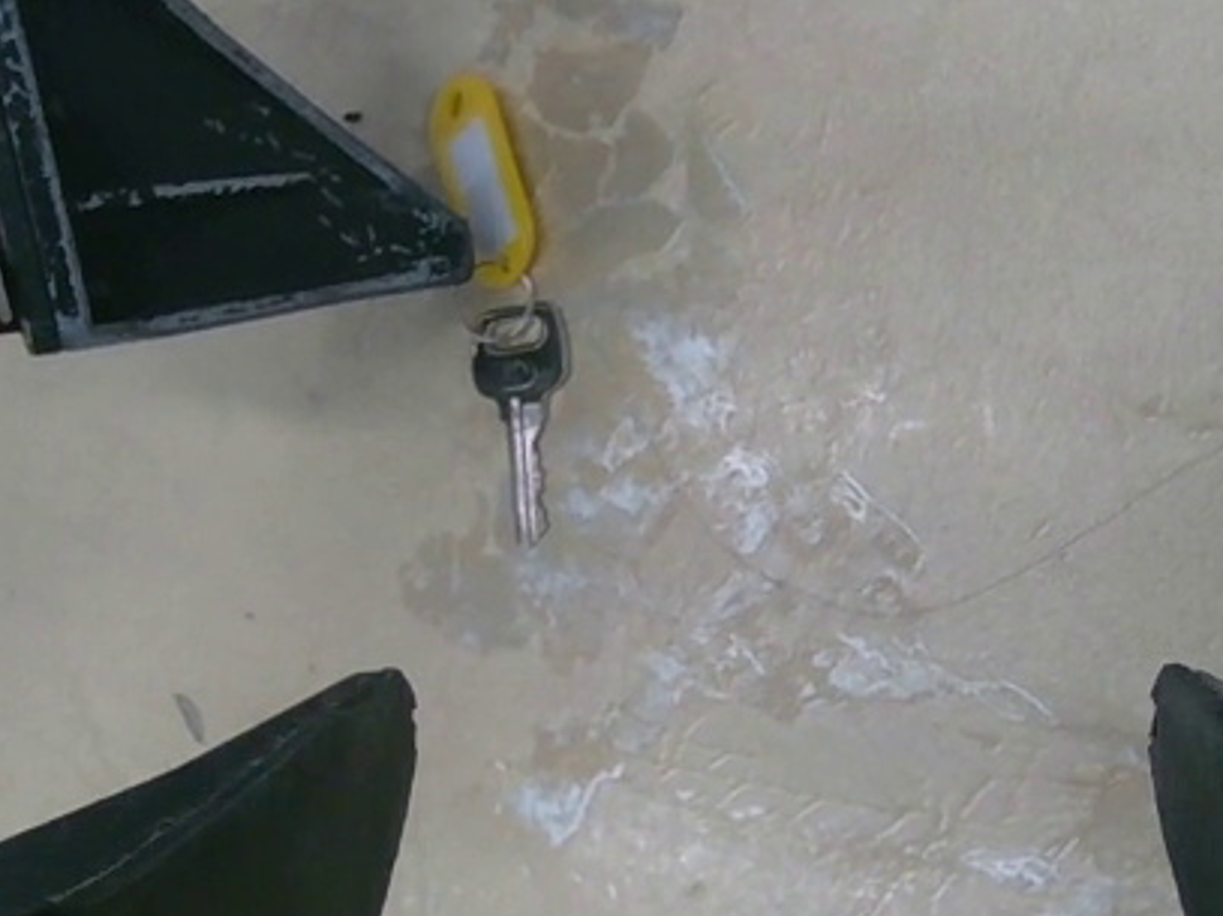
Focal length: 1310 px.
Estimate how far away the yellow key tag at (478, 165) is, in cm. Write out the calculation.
Physical span ≈ 5.0 cm
Edge pixels: (452, 78), (515, 285)
Apparent span = √((515 − 452)² + (285 − 78)²) = 216 px
Depth = focal length × physical span / apparent span = 1310 × 5.0 / 216 = 30.3 cm
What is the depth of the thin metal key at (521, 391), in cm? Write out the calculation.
Physical span ≈ 5.3 cm
Edge pixels: (521, 304), (521, 545)
Apparent span = 545 − 304 = 241 px
Depth = focal length × physical span / apparent span = 1310 × 5.3 / 241 = 28.8 cm
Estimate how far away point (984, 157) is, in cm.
24.2
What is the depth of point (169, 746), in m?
0.337
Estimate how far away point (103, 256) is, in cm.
23.1
